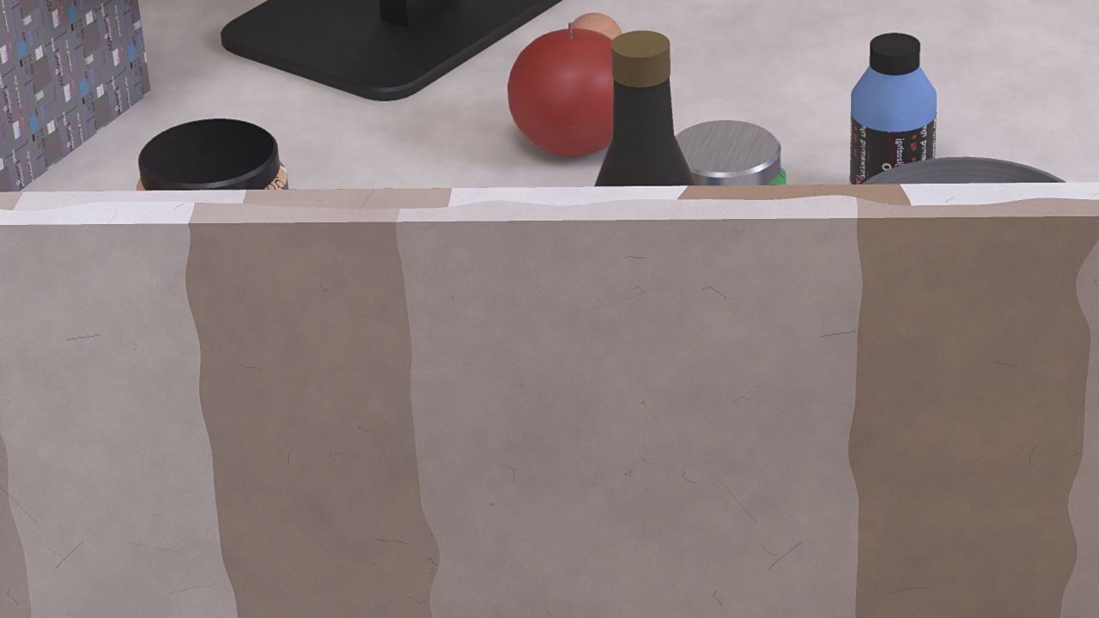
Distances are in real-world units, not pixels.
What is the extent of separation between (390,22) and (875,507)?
1.106 m

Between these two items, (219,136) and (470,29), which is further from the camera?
(470,29)

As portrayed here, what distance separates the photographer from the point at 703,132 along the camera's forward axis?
1612 millimetres

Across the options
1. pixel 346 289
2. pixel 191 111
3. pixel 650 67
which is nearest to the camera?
pixel 346 289

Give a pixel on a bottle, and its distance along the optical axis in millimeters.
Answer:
[891, 109], 1671 millimeters

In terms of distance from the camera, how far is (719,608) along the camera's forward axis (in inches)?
36.50

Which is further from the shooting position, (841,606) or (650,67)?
(650,67)

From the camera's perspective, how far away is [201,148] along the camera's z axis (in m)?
1.547

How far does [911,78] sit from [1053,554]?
79.6 cm

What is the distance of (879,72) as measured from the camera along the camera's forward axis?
1671 mm

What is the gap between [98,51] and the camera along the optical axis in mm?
1839

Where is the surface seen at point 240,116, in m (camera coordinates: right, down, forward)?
(-0.205, -0.128, 1.870)

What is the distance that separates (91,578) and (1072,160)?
3.217 ft

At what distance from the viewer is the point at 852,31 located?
1932 mm

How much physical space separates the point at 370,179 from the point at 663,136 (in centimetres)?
38.6

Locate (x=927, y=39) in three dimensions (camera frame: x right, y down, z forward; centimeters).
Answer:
(25.8, -18.3, 191.7)

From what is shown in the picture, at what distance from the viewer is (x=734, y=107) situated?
184.9 centimetres

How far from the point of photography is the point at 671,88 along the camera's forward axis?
73.80 inches
